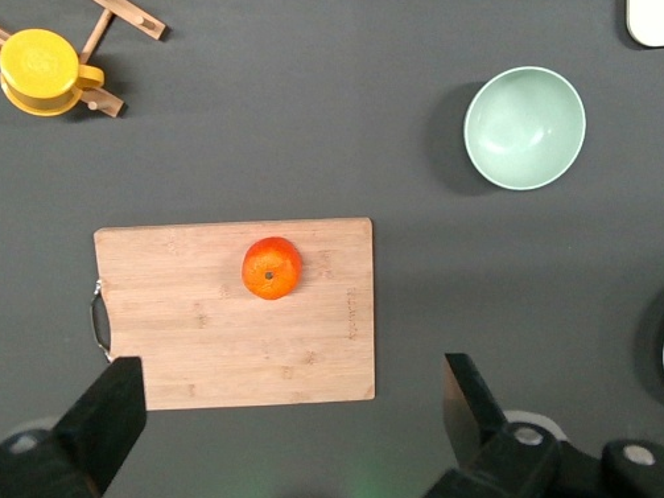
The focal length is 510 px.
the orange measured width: 71 millimeters
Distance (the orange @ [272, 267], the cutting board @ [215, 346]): 155 millimeters
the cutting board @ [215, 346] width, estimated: 329 millimeters
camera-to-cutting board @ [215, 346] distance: 641 millimeters
